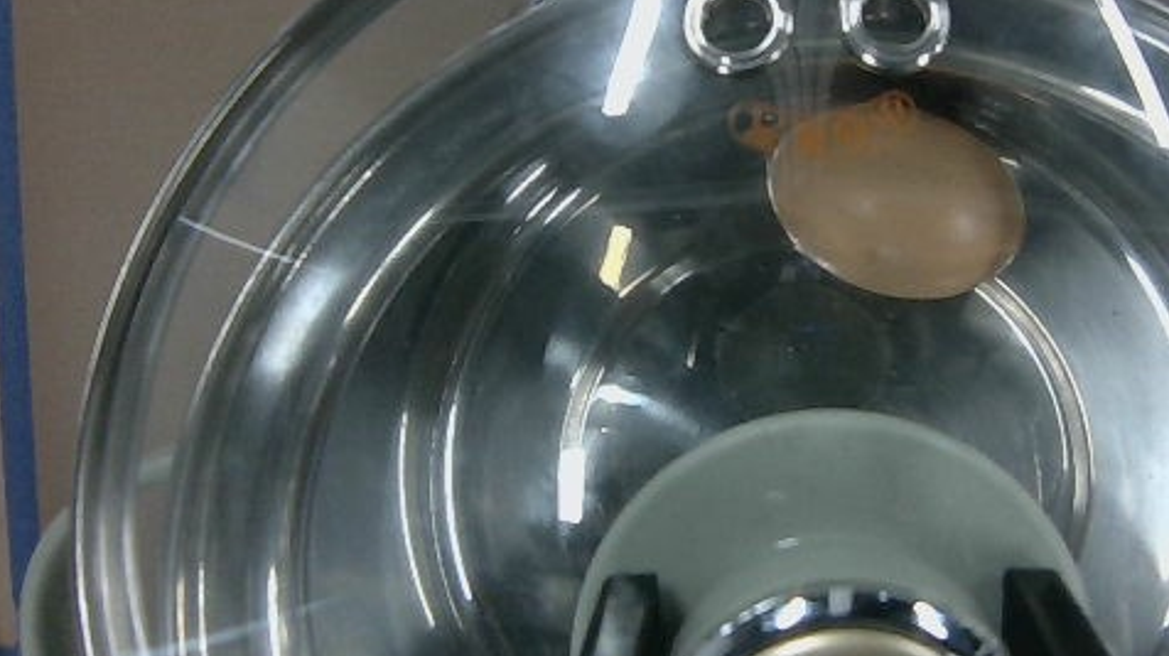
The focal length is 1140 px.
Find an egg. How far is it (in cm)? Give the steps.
Location: (882, 187)
Opposite edges: (790, 128), (1000, 269)
Span in the image = √((1000 - 790)² + (269 - 128)²) = 253 px
True span ≈ 5.8 cm
Distance from the camera = focal length × true span / span in the image = 1140 × 5.8 / 253 = 26.1 cm
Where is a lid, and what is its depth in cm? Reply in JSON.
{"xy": [725, 124], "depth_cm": 23.8}
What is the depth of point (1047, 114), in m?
0.217
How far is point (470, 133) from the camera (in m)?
0.205
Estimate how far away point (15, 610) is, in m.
0.343
